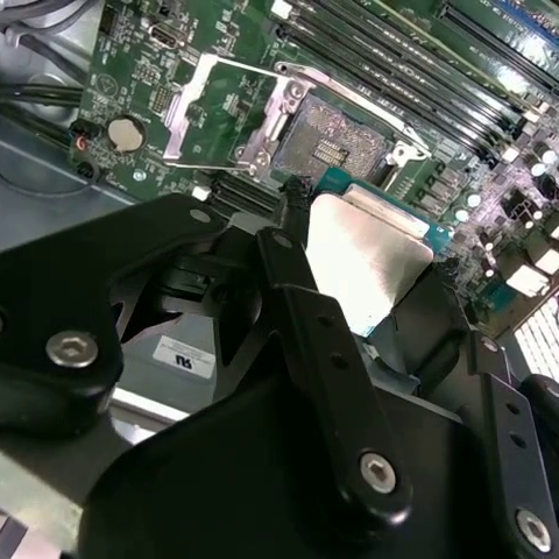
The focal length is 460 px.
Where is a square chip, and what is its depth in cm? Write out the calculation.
Position in the image: (325, 139)
Edges: (289, 130), (376, 173)
Apparent size = √((376 − 289)² + (173 − 130)²) = 97 px
Real size ≈ 5.9 cm
Depth = focal length × real size ÷ apparent size = 460 × 5.9 ÷ 97 = 28.0 cm
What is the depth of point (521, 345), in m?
0.301
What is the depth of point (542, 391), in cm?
10.9
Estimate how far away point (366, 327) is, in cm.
16.6
